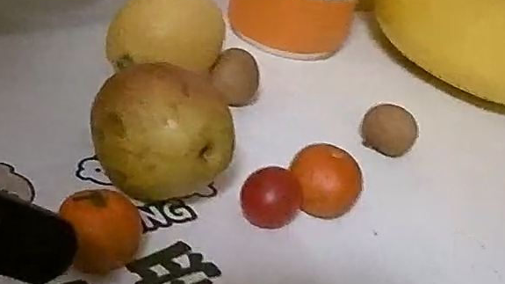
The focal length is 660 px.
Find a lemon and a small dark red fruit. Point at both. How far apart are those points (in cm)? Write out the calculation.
Lemon: at (170, 23), depth ≈ 29.5 cm
Small dark red fruit: at (272, 197), depth ≈ 25.9 cm
Difference in the image plane ≈ 9.5 cm
Depth difference = 29.5 − 25.9 = 3.6 cm
Distance = √(difference in the image plane² + depth difference²) = √(9.5² + 3.6²) = 10.2 cm
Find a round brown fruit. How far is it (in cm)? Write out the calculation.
Position in the image: (390, 130)
Opposite edges: (364, 116), (415, 142)
Size in the image = √((415 − 364)² + (142 − 116)²) = 57 px
Actual size ≈ 2.9 cm
Distance from the camera = focal length × actual size / size in the image = 660 × 2.9 / 57 = 33.6 cm
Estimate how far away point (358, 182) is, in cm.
27.5
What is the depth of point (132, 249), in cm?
22.5
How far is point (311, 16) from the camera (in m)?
0.377
